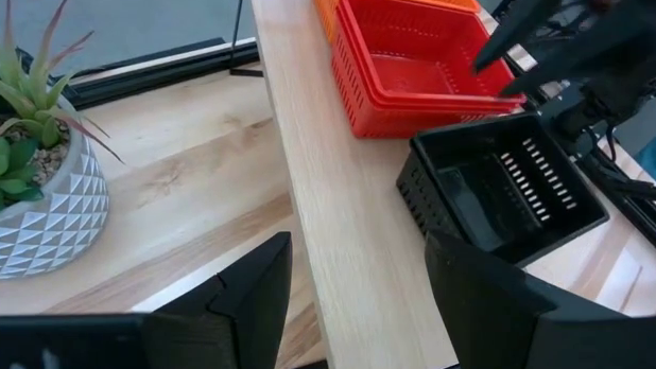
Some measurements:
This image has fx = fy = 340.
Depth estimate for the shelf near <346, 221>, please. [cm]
Depth: 26.4 centimetres.
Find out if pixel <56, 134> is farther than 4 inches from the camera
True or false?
True.
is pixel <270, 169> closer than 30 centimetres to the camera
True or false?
False.
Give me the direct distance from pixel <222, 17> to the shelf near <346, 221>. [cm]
187.5 centimetres or so.
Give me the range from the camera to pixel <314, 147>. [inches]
It's about 11.3 inches away.
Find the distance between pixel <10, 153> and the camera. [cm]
About 21.6 centimetres from the camera.
